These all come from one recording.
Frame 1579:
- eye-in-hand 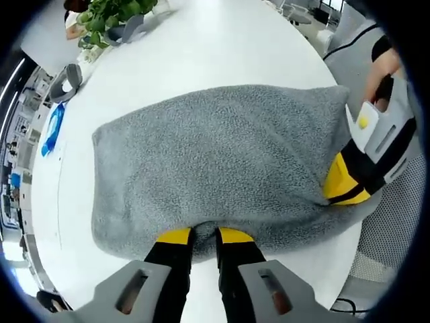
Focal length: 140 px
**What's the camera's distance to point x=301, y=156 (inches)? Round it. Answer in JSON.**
{"result_in": 4}

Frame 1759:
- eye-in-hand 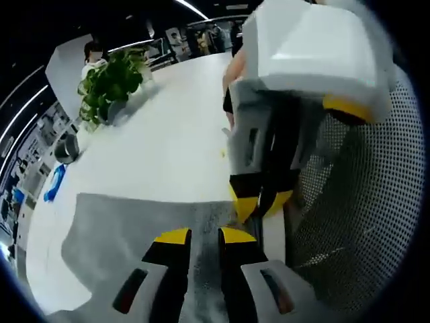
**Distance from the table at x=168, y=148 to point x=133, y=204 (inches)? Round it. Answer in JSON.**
{"result_in": 5}

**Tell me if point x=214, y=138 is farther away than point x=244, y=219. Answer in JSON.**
{"result": true}

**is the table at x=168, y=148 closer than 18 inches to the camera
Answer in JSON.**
{"result": true}

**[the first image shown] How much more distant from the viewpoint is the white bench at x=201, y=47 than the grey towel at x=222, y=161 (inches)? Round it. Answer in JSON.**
{"result_in": 3}

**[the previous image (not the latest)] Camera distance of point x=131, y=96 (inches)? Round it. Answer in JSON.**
{"result_in": 7}

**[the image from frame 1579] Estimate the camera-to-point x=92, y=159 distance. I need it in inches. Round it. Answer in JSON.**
{"result_in": 7}

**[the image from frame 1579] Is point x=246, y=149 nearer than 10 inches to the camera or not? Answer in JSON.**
{"result": true}

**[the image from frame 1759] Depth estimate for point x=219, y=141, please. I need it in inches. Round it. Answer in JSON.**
{"result_in": 10}

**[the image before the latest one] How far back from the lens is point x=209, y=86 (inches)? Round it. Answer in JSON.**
{"result_in": 6}

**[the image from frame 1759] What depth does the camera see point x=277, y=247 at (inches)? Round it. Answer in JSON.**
{"result_in": 5}

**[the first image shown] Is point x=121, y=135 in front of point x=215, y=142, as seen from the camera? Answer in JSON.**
{"result": false}

